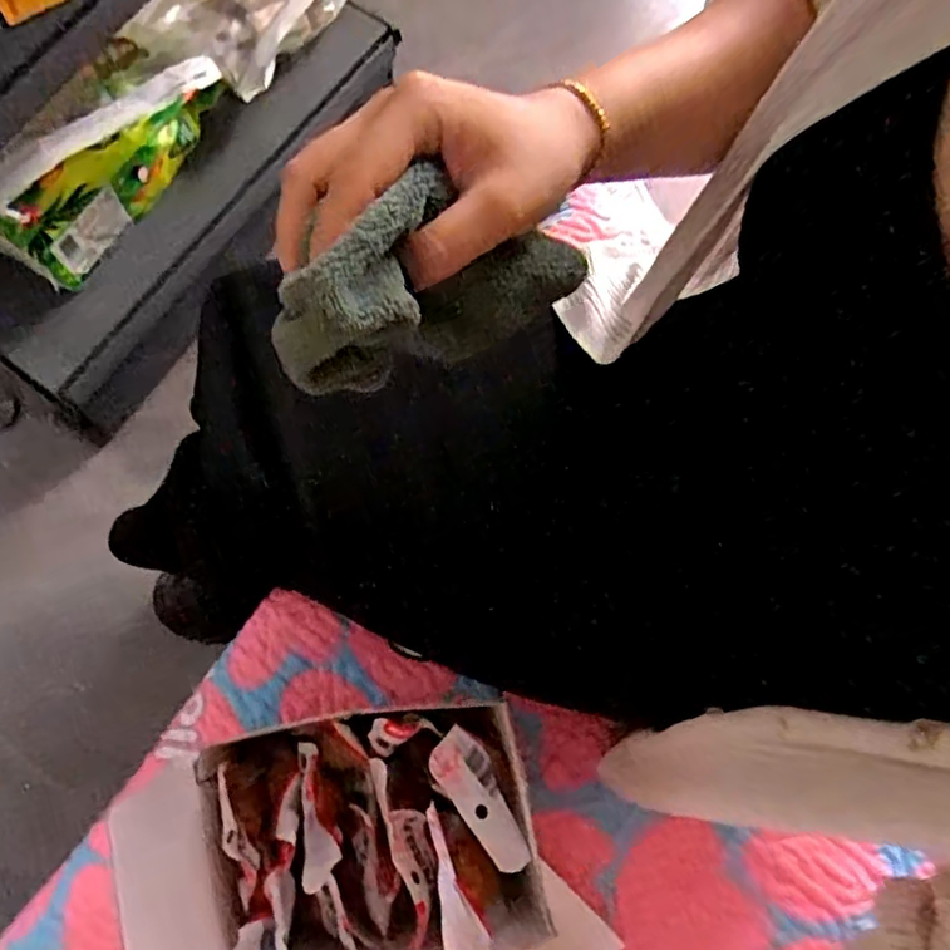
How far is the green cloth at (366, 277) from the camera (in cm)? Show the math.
Endpoints: (273, 347), (586, 259)
Real span: about 12.4 cm
Span in the image = sqrt((586 - 273)^2 + (347 - 259)^2) = 325 px
Focal length: about 740 px
Depth = focal length * real span / span in the image = 740 * 12.4 / 325 = 28.2 cm
